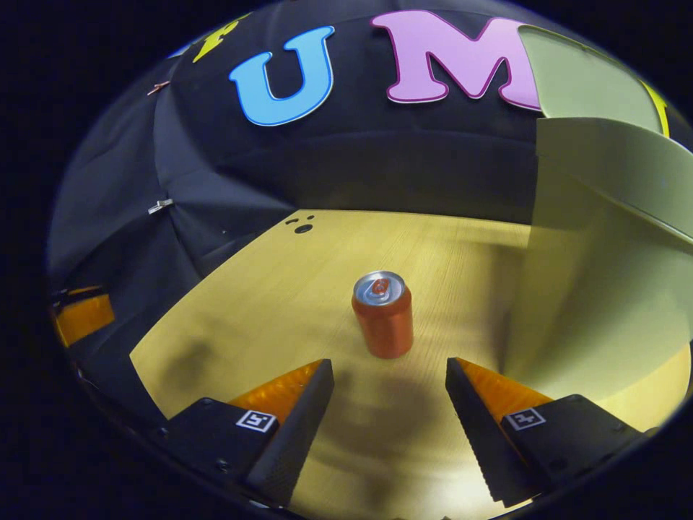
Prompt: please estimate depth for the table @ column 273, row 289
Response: Estimated at 45.7 centimeters.

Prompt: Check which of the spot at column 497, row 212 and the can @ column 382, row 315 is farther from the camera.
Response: The spot at column 497, row 212 is more distant.

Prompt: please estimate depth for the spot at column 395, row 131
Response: 39.9 centimeters, roughly.

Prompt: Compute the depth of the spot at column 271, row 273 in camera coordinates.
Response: About 50.9 centimeters from the camera.

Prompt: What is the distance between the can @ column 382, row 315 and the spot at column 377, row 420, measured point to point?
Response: About 14.6 centimeters, straight-line.

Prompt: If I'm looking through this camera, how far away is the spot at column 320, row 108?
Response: The camera is 40.6 centimeters from the spot at column 320, row 108.

